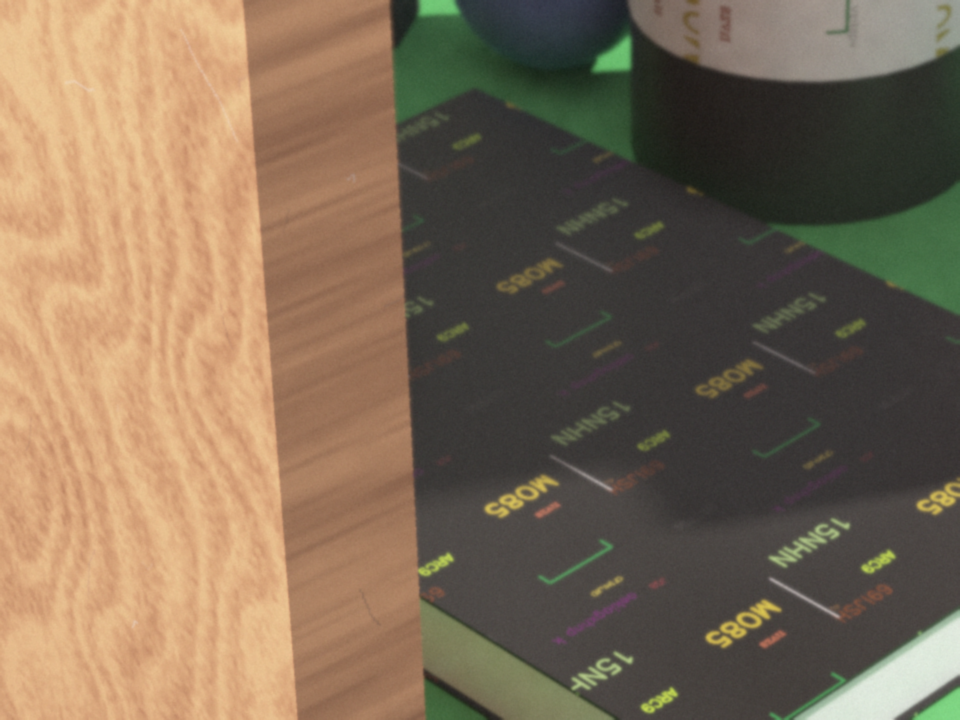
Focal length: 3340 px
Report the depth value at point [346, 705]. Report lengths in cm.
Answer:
43.1
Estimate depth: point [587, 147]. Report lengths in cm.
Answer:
81.1
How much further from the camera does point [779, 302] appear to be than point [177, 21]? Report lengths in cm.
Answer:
36.1
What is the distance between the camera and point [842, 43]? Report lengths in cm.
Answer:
79.0
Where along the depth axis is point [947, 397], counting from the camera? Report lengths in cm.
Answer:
71.2
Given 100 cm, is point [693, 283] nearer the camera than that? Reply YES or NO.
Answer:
YES
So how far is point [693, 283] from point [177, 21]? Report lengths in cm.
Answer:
37.9
